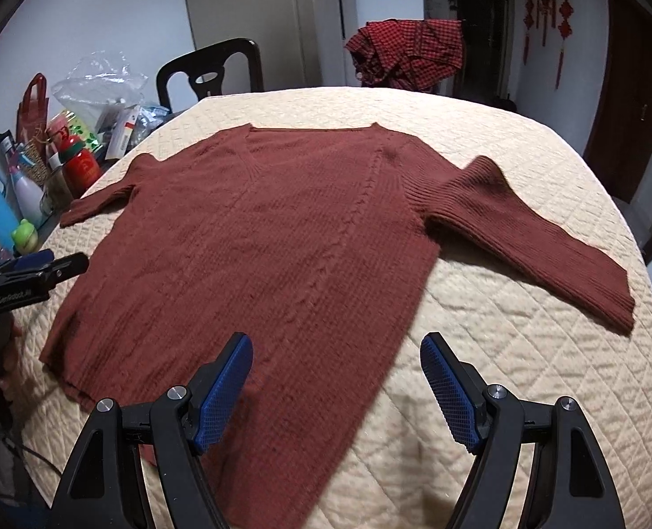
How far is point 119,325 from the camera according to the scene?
0.159 meters

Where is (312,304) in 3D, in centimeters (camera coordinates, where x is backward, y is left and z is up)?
(-16.1, 0.8, -2.3)

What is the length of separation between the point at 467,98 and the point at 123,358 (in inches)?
146.62

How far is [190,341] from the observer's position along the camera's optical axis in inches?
5.87

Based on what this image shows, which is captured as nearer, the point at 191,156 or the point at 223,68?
the point at 191,156

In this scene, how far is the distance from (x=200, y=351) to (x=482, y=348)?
16.6 centimetres

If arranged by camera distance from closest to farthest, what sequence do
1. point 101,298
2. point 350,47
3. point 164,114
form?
1. point 101,298
2. point 164,114
3. point 350,47

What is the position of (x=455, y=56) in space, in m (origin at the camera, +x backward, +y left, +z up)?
(-0.719, -0.480, 0.786)

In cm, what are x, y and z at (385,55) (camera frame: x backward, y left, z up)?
(-80.6, -22.1, 80.4)

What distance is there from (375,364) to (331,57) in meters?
1.301

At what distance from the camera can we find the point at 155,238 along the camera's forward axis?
223mm

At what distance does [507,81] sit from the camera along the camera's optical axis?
2110 mm

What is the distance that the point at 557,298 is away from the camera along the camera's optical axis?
0.147 m

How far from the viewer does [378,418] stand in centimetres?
12.1

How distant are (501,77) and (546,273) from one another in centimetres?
348.0

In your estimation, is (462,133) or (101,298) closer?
(101,298)

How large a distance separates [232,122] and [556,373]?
1.823 feet

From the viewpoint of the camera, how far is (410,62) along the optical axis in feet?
2.618

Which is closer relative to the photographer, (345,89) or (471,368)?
(471,368)

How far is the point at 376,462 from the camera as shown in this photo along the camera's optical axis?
10.5 centimetres

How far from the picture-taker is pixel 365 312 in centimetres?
15.5

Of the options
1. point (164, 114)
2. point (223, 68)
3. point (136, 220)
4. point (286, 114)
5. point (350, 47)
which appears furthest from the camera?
point (350, 47)

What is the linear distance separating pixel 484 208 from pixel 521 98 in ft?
10.688
